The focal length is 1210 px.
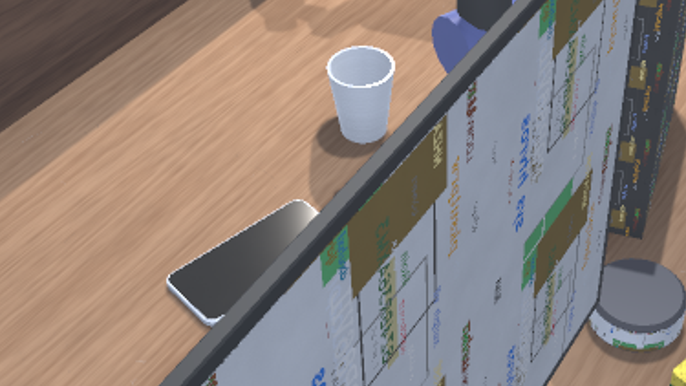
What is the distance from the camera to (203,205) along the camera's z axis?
119.2 cm

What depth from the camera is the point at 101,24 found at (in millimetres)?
1342

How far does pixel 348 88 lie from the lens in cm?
118.6

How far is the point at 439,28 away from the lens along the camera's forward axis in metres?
1.18

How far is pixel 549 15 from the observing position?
59.7 centimetres

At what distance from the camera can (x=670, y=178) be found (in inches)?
46.59

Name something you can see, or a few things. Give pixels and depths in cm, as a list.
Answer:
- can (639, 306): 102.3 cm
